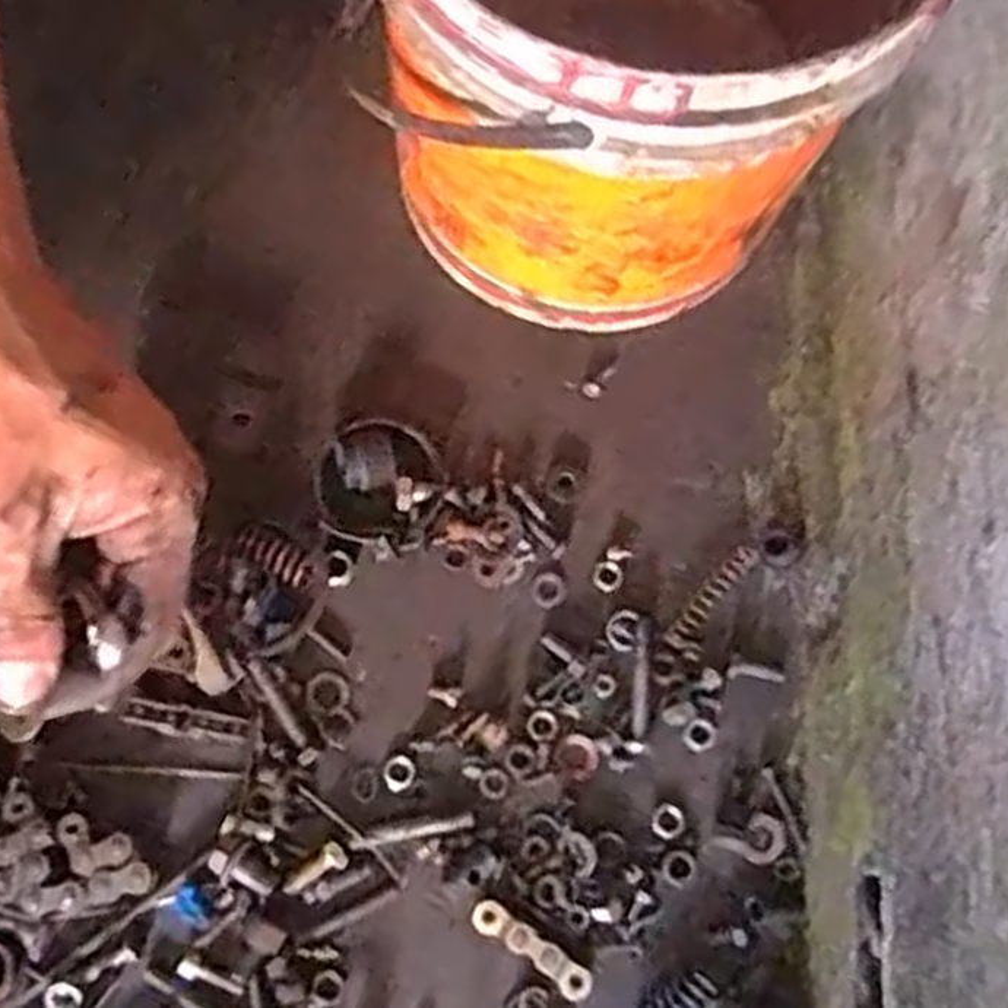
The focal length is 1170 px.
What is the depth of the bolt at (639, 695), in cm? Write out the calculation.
Edges: (647, 619), (636, 754)
Physical size ≈ 5.3 cm
Apparent size = √((647 - 636)² + (754 - 619)²) = 135 px
Distance from the camera = focal length · physical size / apparent size = 1170 · 5.3 / 135 = 45.9 cm
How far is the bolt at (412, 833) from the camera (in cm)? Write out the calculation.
Edges: (350, 842), (474, 816)
Physical size ≈ 4.9 cm
Apparent size = √((474 - 350)² + (842 - 816)²) = 127 px
Distance from the camera = focal length · physical size / apparent size = 1170 · 4.9 / 127 = 45.1 cm
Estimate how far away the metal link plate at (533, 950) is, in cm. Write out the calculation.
Edges: (473, 905), (590, 993)
Physical size ≈ 5.4 cm
Apparent size = √((590 - 473)² + (993 - 905)²) = 146 px
Distance from the camera = focal length · physical size / apparent size = 1170 · 5.4 / 146 = 43.3 cm
